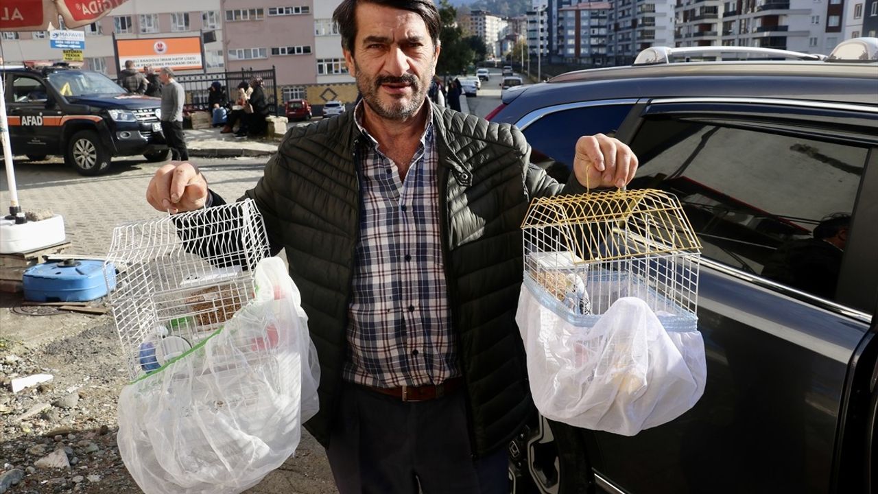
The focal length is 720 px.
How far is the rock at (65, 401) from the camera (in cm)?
442.2
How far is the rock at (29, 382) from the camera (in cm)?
469.1
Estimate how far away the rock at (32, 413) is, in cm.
430.9
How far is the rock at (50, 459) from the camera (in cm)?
372.3
